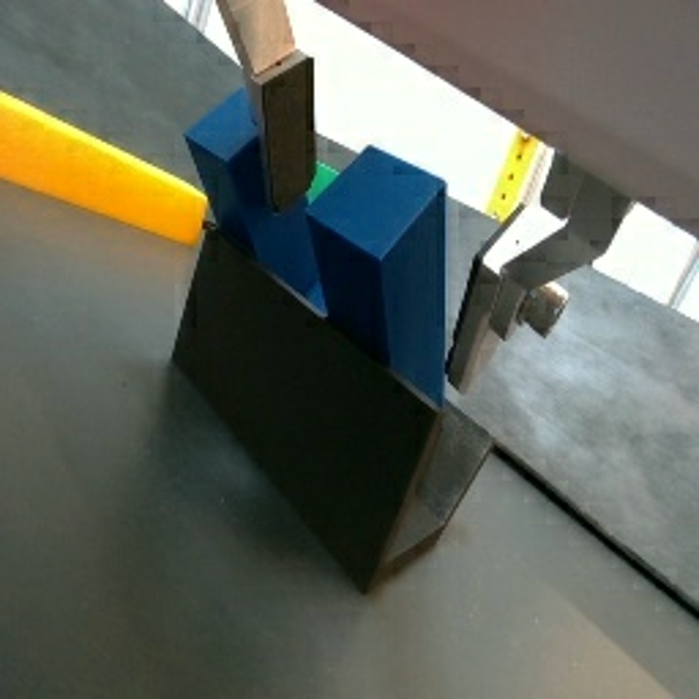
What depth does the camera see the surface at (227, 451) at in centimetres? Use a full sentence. The z-distance from the camera to the surface at (227, 451) is 15.7 cm.
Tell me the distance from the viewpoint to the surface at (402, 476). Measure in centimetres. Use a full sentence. From the viewpoint of this photo, the surface at (402, 476) is 12.6 cm away.
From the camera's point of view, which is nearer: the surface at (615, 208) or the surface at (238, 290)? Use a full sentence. For the surface at (615, 208) versus the surface at (238, 290), closer to the camera is the surface at (615, 208).
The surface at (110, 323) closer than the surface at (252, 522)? no
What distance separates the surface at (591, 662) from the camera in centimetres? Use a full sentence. The distance between the camera and the surface at (591, 662) comes out to 16.3 cm.
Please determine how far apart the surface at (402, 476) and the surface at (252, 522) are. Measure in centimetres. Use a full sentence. Measured in 3D, the distance from the surface at (402, 476) to the surface at (252, 522) is 4.8 cm.
